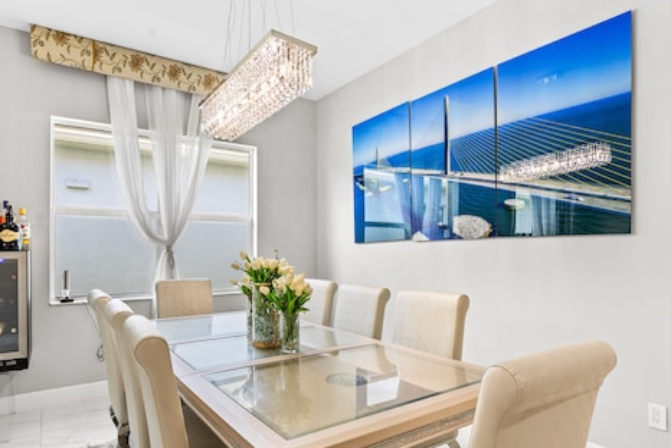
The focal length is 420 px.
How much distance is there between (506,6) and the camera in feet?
9.25

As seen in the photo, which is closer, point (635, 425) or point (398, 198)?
point (635, 425)

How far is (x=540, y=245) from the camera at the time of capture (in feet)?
8.29

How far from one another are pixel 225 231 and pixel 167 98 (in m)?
1.29

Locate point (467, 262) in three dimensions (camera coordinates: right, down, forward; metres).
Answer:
(0.92, 0.28, 2.95)

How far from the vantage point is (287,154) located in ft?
14.7

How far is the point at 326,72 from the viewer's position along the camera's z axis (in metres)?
4.00

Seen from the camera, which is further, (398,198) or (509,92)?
(398,198)

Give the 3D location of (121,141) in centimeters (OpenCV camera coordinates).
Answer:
(-177, -67, 347)

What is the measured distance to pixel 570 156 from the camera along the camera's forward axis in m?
2.39

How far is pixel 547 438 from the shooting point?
0.88 meters

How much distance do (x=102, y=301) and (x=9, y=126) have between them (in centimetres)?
221

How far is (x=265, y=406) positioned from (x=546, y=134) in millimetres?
2191

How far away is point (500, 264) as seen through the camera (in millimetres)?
2738

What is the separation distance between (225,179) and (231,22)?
1.51m

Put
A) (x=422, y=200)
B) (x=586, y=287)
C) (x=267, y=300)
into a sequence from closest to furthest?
(x=267, y=300), (x=586, y=287), (x=422, y=200)

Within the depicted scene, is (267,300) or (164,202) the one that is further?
(164,202)

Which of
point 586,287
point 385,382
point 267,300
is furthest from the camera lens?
point 586,287

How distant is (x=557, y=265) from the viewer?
2438mm

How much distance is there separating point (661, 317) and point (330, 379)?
1672 millimetres

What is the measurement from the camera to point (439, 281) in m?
3.16

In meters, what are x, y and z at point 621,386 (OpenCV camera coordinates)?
(1.48, 0.85, 2.15)

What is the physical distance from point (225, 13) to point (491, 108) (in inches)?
75.9
